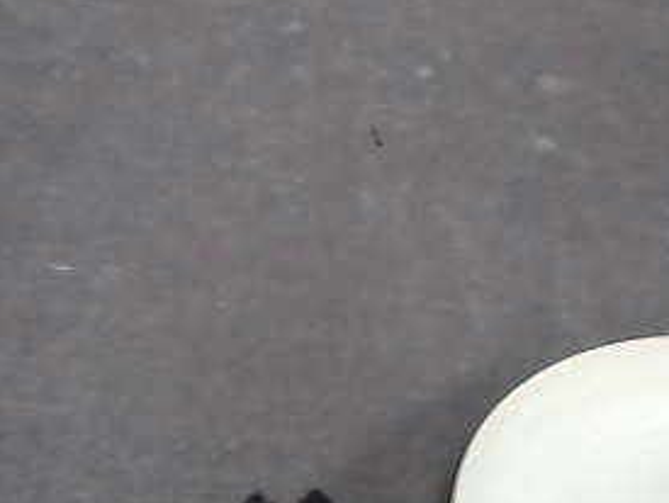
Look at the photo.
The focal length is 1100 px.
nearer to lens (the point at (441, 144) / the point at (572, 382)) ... the point at (572, 382)
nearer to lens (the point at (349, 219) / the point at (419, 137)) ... the point at (349, 219)
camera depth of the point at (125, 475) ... 12 inches
